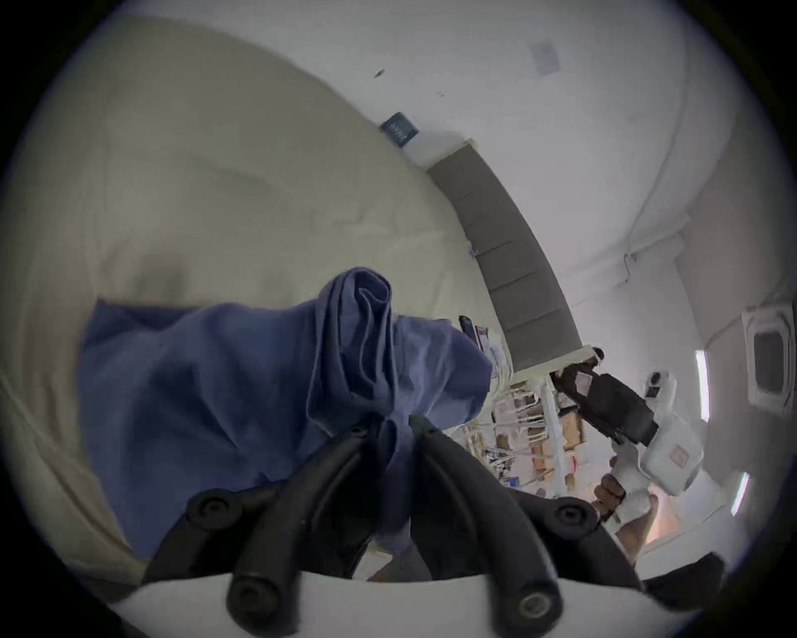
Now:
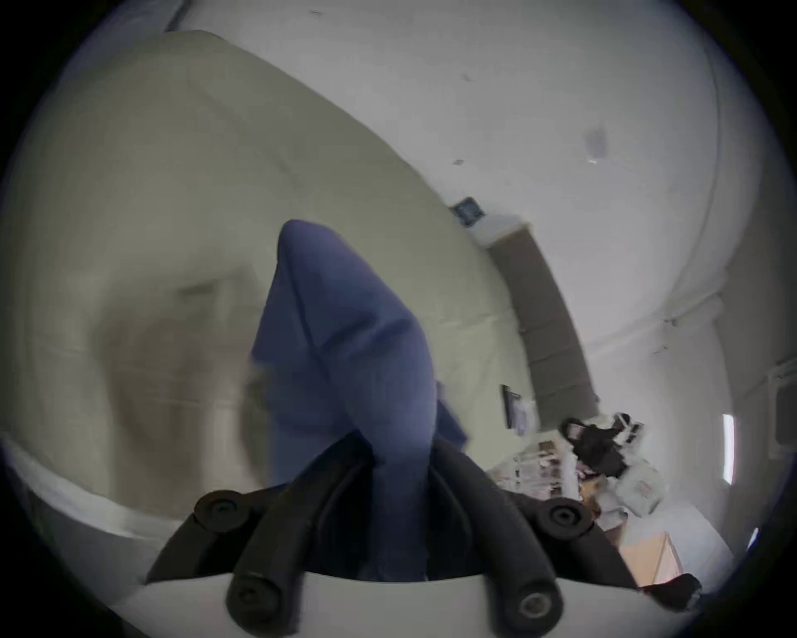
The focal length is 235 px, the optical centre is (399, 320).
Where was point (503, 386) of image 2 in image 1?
[463, 318]
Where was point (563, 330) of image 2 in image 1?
[525, 249]
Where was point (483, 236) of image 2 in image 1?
[420, 156]
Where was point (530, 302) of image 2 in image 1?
[481, 221]
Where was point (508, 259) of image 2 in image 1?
[451, 177]
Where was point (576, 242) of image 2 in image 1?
[526, 165]
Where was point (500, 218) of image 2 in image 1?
[437, 135]
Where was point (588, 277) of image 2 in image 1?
[540, 204]
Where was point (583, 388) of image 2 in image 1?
[557, 313]
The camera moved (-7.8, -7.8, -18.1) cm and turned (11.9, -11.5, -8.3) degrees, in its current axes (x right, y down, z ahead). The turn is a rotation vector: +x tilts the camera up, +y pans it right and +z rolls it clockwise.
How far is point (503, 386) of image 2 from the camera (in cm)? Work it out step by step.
In image 1: (463, 318)
Lens distortion: too large to triangulate
Depth by eye ≈ 72.4 cm
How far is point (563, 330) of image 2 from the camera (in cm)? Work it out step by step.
In image 1: (525, 249)
Lens distortion: too large to triangulate
Depth by eye ≈ 91.3 cm
